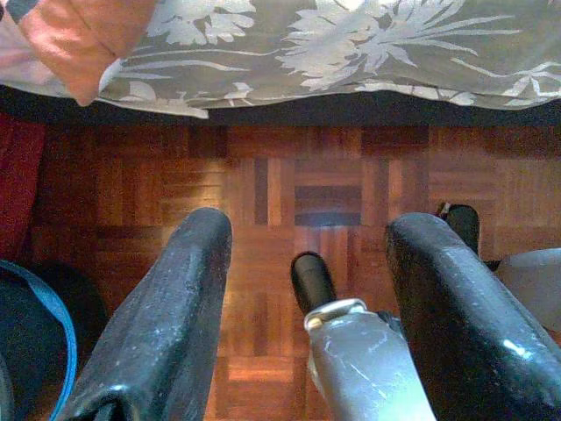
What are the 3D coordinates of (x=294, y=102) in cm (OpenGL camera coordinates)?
(1.6, 15.5, -50.8)

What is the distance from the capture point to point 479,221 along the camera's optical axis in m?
0.686

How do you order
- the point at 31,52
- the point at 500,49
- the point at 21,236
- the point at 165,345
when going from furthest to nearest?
the point at 21,236 → the point at 500,49 → the point at 31,52 → the point at 165,345

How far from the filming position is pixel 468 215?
670mm

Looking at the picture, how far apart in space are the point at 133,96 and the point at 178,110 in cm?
5.4

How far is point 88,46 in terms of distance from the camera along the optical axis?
0.820ft

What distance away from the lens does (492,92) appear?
0.400 metres

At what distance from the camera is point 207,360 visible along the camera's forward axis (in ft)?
0.230

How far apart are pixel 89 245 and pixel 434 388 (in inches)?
29.48

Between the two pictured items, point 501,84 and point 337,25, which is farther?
point 501,84

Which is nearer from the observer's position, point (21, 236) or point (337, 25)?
point (337, 25)

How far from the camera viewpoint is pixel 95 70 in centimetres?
26.4

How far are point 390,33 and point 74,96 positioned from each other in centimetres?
27.2

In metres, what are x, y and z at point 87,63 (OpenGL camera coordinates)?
(-0.145, 0.108, -0.258)

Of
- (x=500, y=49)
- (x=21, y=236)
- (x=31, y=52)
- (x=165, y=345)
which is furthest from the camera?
(x=21, y=236)

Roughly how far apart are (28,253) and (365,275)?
0.668 m

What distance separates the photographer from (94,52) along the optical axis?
10.00 inches

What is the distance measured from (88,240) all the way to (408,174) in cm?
64.5

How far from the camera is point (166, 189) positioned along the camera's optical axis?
2.276 feet

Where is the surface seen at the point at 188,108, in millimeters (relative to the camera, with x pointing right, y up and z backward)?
(-122, 130, -451)

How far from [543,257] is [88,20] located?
1.558 feet

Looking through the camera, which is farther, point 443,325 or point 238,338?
point 238,338

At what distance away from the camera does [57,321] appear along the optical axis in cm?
50.7
